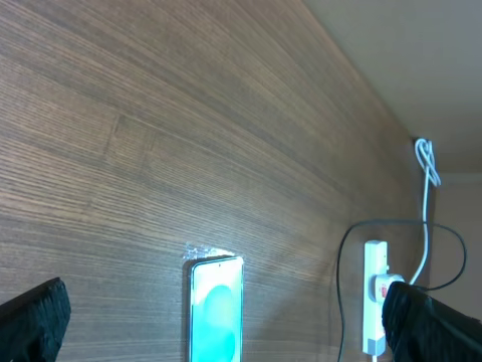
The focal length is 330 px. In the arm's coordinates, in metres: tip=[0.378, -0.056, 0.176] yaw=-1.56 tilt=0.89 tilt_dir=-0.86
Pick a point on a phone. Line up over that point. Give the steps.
Phone: pixel (216, 275)
Going straight down, the gripper lands at: (46, 238)
Error right in the image ≈ 0.160 m
Error up in the image ≈ -0.047 m
Image right, in the arm's axes = (cos(yaw), sin(yaw)) = (cos(-1.56), sin(-1.56)) = (0.011, -1.000)
Image up, in the arm's axes = (-sin(yaw), cos(yaw)) = (1.000, 0.011)
Move = error right × image right + error up × image up = 0.160 × (0.011, -1.000) + (-0.047) × (1.000, 0.011) = (-0.045, -0.161) m
Goal = tip + move = (0.378, -0.056) + (-0.045, -0.161) = (0.333, -0.217) m
Distance to move = √((-0.045)² + (-0.161)²) = 0.167 m
Lined up to begin with (within 0.02 m)? 0.167 ≥ 0.02, so no
